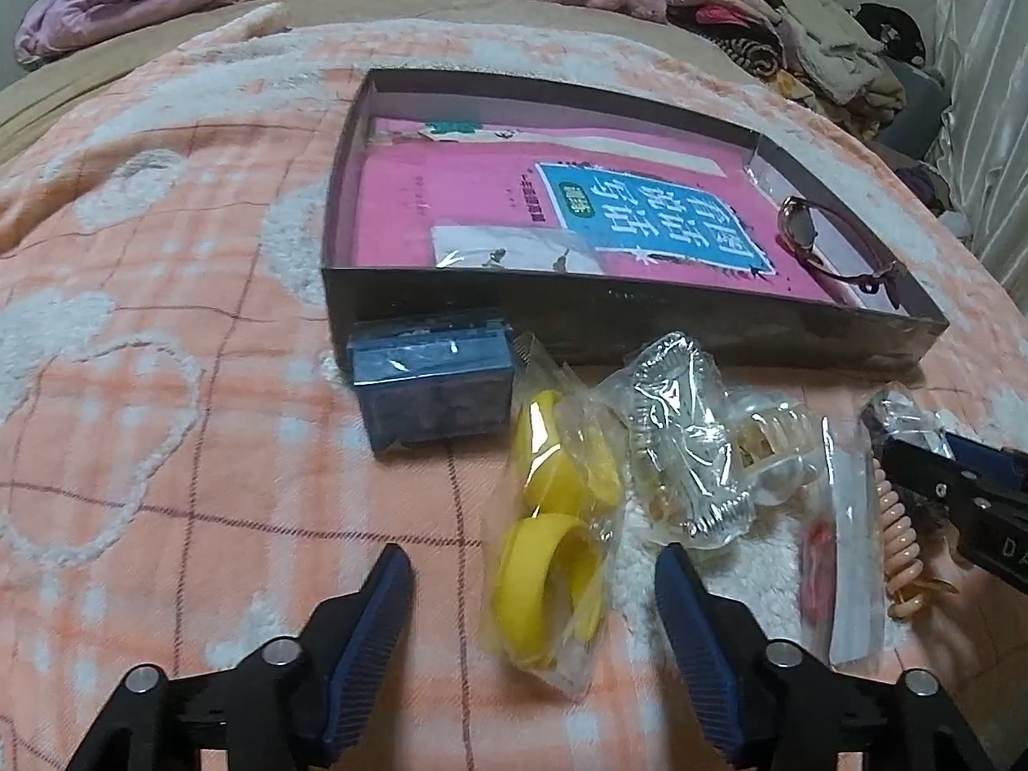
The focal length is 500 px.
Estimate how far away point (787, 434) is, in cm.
14.4
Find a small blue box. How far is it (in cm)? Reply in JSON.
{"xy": [433, 380], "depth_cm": 12.3}
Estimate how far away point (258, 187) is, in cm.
20.3
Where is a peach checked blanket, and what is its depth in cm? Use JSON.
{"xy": [125, 460], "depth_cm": 11.4}
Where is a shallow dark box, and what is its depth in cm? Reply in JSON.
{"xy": [582, 317], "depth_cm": 15.0}
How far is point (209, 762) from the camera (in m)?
0.084
